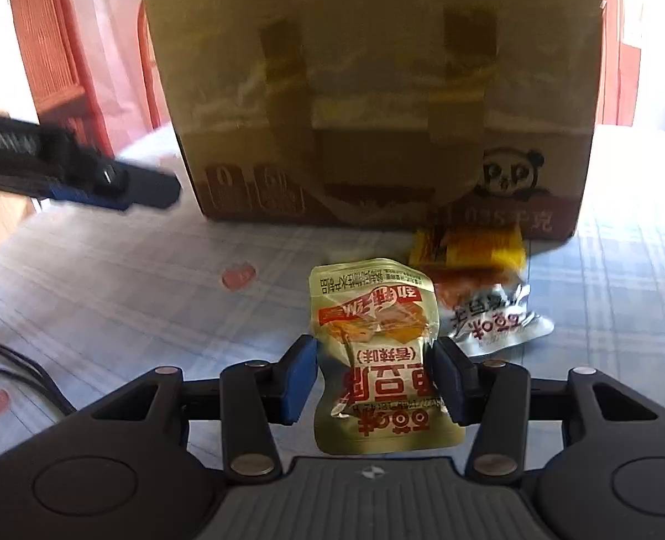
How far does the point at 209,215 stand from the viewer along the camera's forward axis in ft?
1.102

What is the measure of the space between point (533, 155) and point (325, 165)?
131 mm

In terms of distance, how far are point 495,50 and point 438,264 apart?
0.126m

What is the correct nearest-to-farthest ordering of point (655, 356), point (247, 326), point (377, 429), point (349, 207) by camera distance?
1. point (377, 429)
2. point (655, 356)
3. point (247, 326)
4. point (349, 207)

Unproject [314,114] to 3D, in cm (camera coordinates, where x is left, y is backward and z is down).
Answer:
(1.2, -23.9, -9.4)

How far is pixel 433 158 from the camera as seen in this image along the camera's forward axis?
0.233 meters

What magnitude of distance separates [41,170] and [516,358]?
0.716 ft

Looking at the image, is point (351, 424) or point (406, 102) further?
point (406, 102)

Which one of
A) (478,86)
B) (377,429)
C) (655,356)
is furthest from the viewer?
(478,86)

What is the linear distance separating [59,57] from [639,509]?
0.943 metres

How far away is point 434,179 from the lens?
0.243 metres

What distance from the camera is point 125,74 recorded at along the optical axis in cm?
64.5

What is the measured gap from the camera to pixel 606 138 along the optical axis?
0.364 metres

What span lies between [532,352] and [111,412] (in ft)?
0.596

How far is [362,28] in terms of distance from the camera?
7.80 inches

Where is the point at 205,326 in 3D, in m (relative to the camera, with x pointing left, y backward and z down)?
(0.078, -0.242, 0.035)

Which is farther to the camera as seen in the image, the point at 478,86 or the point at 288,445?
the point at 478,86

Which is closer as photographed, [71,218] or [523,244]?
[523,244]

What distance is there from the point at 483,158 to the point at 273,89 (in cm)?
13.5

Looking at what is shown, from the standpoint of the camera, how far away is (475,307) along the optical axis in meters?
0.203

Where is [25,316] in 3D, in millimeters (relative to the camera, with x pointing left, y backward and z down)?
(265, -281, 44)

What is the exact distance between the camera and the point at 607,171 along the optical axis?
30.5 cm

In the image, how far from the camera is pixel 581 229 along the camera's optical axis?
0.249m
